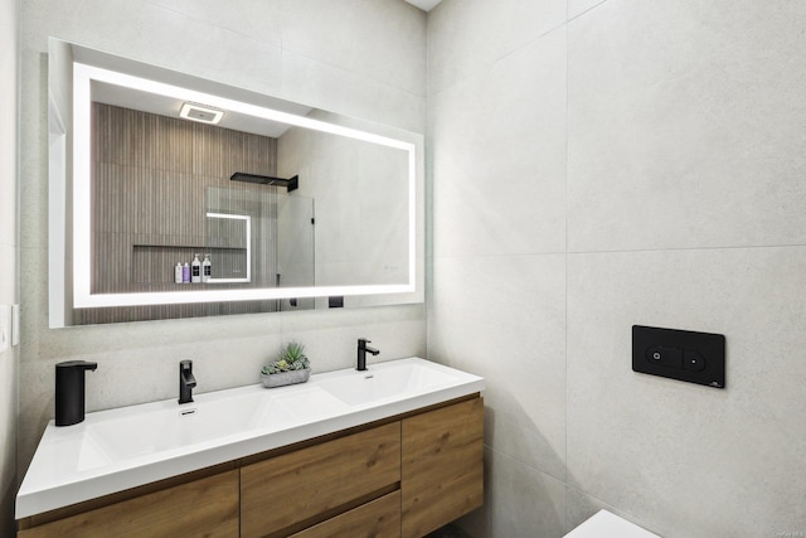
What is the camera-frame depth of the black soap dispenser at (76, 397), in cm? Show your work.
Edge pixels: (75, 360), (75, 424)
Real size parallel to the image plane: about 19.0 cm
Size in the image = 424 - 360 = 64 px
Focal length: about 400 px
Depth = focal length * real size / size in the image = 400 * 19.0 / 64 = 118.8 cm
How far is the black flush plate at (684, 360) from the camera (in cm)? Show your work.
Edge pixels: (631, 351), (726, 361)
Real size parallel to the image plane: about 28.5 cm
Size in the image = sqrt((726 - 631)^2 + (361 - 351)^2) = 96 px
Depth = focal length * real size / size in the image = 400 * 28.5 / 96 = 118.8 cm
